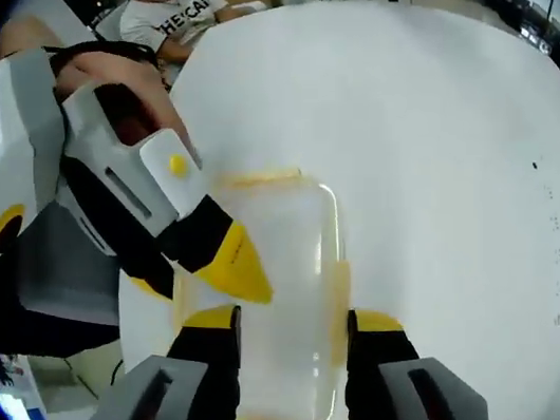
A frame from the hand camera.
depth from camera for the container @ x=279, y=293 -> Estimated at 0.191 m.
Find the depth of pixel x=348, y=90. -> It's 0.242 m away.
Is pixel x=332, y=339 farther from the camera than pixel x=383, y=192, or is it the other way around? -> Probably pixel x=383, y=192.
